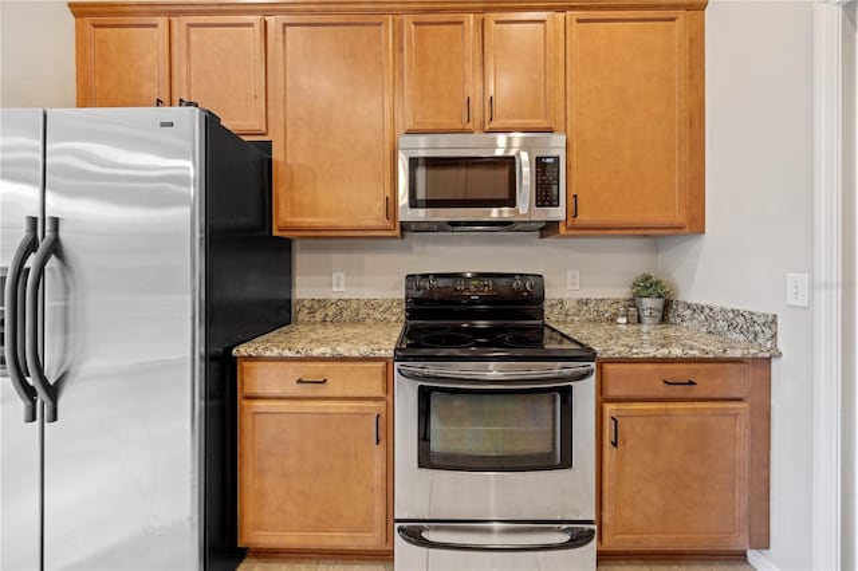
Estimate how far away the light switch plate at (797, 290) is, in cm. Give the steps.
Opposite edges: (797, 273), (797, 306)
Actual size ≈ 11.6 cm
Size in pixels = 306 - 273 = 33 px
Focal length ≈ 490 px
Distance = focal length * actual size / size in pixels = 490 * 11.6 / 33 = 172.2 cm
